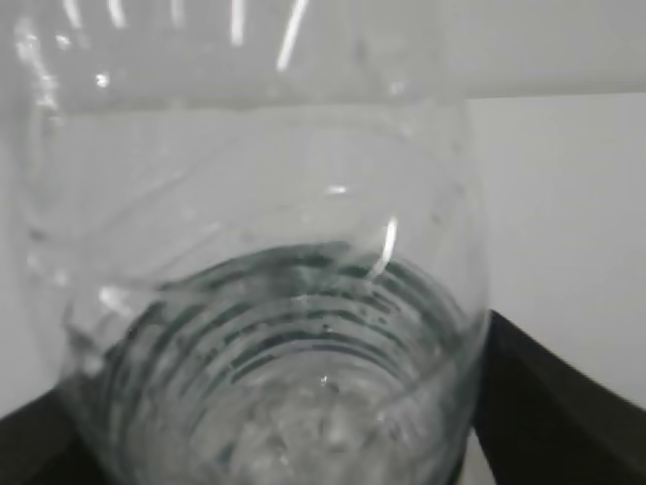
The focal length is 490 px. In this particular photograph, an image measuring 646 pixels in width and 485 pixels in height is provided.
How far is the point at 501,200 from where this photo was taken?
0.25m

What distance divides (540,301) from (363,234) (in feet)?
0.28

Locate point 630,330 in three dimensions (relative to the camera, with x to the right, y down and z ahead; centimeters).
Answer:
(10.9, 3.8, 17.9)

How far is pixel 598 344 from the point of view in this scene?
0.18 metres

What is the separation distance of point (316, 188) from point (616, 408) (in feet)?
0.69

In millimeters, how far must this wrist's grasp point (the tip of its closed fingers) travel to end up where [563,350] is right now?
103

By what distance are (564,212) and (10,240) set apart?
0.923 ft

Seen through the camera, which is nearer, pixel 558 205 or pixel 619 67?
pixel 558 205

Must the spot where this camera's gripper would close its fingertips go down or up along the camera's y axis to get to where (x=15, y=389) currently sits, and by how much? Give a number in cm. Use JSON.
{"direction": "down", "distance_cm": 3.7}

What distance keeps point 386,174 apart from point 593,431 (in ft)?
0.72

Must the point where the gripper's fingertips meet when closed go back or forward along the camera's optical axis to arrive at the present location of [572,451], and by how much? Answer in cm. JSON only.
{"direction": "back", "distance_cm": 4.9}

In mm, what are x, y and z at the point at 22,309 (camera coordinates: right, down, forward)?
(-137, 39, 226)

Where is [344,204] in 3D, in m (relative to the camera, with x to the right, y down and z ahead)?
(0.010, -0.011, 0.266)

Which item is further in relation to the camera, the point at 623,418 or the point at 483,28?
the point at 483,28

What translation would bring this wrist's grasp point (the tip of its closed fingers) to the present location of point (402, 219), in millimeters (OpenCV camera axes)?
(41, -28, 132)

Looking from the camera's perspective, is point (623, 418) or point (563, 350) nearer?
point (623, 418)

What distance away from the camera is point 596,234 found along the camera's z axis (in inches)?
8.72

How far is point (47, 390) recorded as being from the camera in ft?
0.61

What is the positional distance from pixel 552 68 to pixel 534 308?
203 mm

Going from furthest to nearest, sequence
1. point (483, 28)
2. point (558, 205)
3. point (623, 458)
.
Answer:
point (483, 28), point (558, 205), point (623, 458)

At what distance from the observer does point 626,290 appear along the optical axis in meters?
0.19

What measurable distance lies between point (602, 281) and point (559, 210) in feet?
0.16

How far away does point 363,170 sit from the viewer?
286 millimetres

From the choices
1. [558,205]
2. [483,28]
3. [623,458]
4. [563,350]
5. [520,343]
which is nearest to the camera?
[623,458]

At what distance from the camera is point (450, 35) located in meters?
0.32

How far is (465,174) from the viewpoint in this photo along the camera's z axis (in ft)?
0.90

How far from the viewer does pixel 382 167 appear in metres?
0.29
